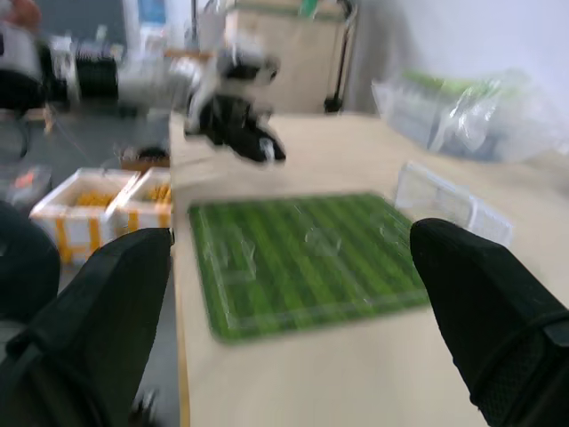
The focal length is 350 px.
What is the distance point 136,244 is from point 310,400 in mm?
154

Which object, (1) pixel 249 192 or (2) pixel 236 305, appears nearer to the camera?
(2) pixel 236 305

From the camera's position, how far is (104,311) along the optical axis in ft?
0.208

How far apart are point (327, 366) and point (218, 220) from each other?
197mm

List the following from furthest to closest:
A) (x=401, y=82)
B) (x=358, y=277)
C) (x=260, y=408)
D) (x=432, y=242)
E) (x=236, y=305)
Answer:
(x=401, y=82) > (x=358, y=277) > (x=236, y=305) > (x=260, y=408) > (x=432, y=242)

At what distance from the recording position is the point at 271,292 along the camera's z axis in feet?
0.887

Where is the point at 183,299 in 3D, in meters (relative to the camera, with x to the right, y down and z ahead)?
(-0.072, 0.064, 0.257)

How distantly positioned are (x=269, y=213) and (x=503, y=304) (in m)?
0.328

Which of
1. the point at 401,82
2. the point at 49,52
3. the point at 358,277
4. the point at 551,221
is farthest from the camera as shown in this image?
the point at 401,82

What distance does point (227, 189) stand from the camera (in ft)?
1.405

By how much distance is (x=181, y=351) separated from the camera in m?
0.218

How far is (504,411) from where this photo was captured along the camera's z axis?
0.065m

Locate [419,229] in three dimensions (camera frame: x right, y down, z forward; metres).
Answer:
(0.037, 0.005, 0.095)

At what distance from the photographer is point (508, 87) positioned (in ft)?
1.956

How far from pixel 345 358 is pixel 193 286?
12.4cm

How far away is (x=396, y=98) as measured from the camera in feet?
2.635

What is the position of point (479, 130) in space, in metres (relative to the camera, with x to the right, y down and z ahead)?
(0.333, -0.137, 0.586)

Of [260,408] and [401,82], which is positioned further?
[401,82]

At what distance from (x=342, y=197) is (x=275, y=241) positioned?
14.3 cm

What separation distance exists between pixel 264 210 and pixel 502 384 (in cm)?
33.4

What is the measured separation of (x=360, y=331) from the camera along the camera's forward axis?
0.242 m

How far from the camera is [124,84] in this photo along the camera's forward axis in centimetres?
39.9
